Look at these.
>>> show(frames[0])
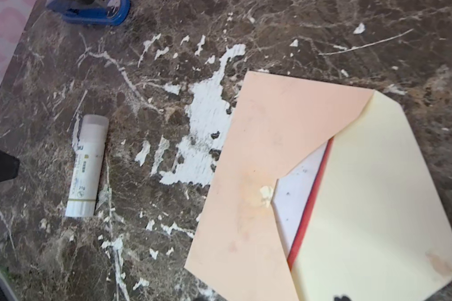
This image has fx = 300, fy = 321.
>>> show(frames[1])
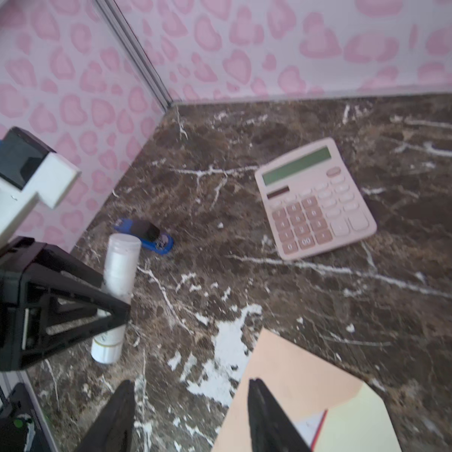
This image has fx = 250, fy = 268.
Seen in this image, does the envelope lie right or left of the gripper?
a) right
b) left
a)
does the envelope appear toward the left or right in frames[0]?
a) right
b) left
a)
